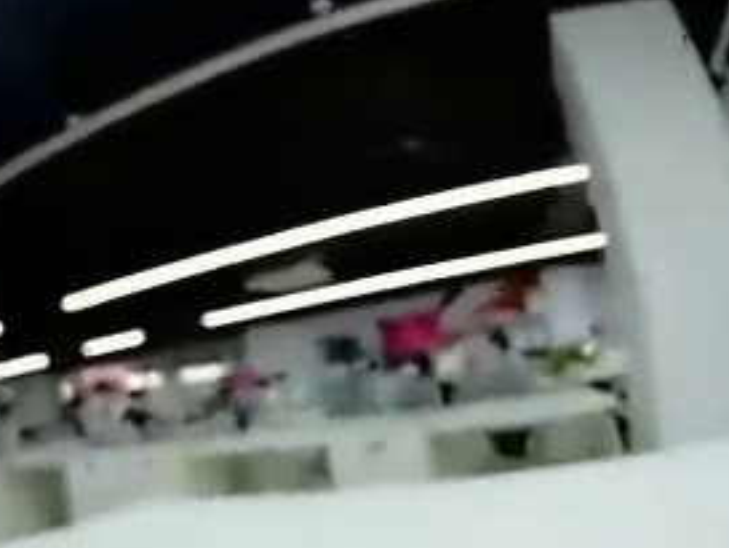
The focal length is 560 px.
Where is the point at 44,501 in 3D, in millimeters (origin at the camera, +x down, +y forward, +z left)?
(1355, 2819, 1902)

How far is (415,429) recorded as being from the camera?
231.2cm

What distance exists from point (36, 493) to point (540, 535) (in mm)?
3332

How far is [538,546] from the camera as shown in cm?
48.0

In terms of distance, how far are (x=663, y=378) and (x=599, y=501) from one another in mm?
2003

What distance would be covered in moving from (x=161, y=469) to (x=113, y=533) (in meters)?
2.06

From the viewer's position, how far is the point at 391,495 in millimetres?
840

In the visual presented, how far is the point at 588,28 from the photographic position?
2.59m

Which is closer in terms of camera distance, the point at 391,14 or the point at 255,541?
the point at 255,541

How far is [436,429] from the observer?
2.32 metres

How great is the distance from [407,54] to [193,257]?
111.17 inches

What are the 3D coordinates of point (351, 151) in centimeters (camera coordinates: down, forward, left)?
(-87.2, 398.8, 6.7)

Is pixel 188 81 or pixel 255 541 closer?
pixel 255 541

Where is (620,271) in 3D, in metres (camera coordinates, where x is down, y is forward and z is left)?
(-0.063, 2.701, -1.322)

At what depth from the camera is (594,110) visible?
2.55 m

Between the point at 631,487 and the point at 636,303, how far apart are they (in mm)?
2101

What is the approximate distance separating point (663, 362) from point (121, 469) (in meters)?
2.75

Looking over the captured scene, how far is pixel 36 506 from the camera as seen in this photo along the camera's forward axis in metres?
2.81

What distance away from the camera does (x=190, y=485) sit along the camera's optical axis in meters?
2.62

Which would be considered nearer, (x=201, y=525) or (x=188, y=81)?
(x=201, y=525)

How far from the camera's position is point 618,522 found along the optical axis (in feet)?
1.65

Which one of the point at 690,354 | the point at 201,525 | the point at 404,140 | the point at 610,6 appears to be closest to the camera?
the point at 201,525

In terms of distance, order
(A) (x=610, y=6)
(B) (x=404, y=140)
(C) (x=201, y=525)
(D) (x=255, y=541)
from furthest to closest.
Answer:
1. (B) (x=404, y=140)
2. (A) (x=610, y=6)
3. (C) (x=201, y=525)
4. (D) (x=255, y=541)
